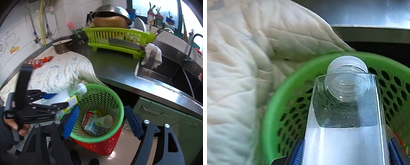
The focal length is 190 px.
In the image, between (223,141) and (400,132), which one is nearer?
(223,141)

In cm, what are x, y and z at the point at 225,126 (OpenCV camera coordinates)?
(-8.3, 4.0, 16.8)

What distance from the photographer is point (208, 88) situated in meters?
0.19

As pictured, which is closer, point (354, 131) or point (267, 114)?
point (354, 131)

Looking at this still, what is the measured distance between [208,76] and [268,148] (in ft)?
0.36

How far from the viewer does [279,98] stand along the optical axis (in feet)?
0.83

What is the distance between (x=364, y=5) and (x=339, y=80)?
7.68 inches

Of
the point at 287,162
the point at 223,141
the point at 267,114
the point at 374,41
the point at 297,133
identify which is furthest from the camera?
the point at 297,133

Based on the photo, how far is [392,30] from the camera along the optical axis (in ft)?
0.83

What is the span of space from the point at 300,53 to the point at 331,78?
0.465 ft

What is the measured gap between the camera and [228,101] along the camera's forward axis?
18.2 centimetres

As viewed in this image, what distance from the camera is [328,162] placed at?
0.10 m

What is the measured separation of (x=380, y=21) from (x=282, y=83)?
0.17m

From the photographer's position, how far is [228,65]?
0.20 metres

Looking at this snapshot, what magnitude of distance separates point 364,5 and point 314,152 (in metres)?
0.26

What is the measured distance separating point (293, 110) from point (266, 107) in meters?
0.06

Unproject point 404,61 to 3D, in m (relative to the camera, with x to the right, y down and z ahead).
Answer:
(0.187, -0.045, 0.334)

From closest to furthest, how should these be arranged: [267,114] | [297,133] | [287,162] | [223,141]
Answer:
1. [287,162]
2. [223,141]
3. [267,114]
4. [297,133]

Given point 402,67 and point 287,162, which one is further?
point 402,67

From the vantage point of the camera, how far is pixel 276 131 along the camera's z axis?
0.796ft

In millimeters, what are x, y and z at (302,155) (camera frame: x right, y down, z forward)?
(-4, 42, 106)

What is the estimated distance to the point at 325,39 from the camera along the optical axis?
0.26 meters

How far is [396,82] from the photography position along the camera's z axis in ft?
0.98
